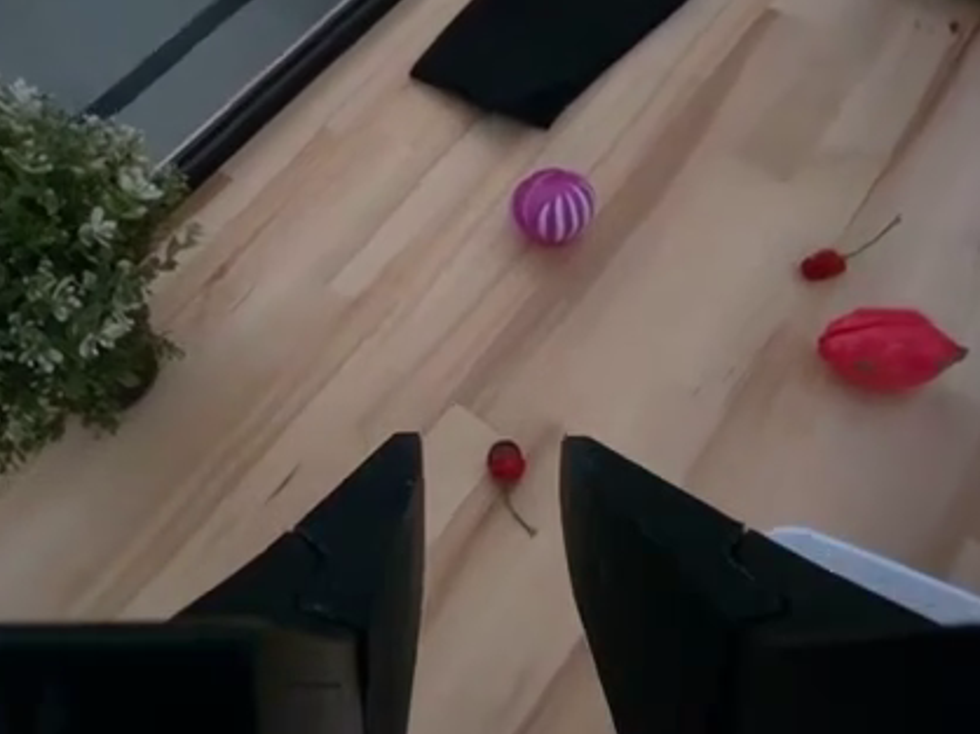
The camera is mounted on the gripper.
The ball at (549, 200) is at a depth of 18.8 in.
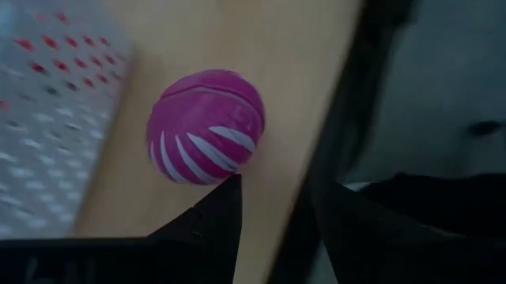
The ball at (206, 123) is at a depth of 3.9 in.
